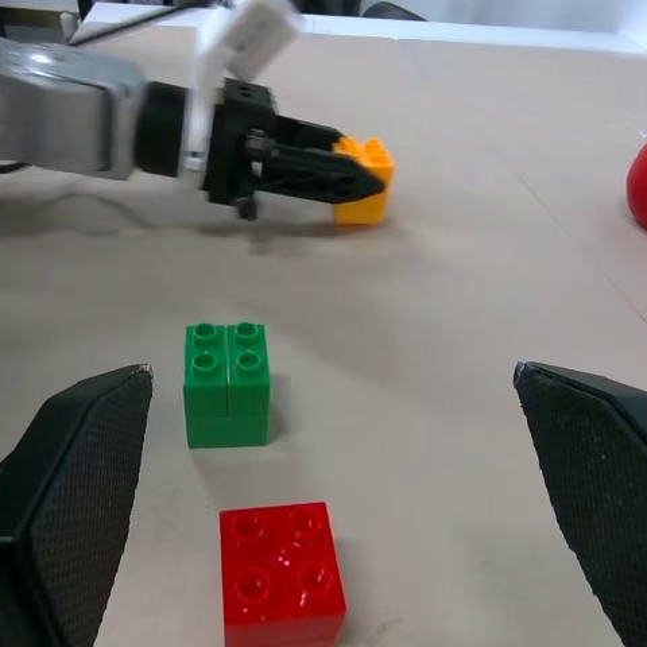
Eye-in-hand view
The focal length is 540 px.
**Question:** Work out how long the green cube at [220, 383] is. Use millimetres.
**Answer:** 50

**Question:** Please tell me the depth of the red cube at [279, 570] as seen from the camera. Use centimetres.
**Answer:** 15.4

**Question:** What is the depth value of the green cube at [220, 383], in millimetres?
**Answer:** 198

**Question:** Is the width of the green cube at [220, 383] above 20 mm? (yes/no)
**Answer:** yes

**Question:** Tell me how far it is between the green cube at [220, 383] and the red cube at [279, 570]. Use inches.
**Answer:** 2.7

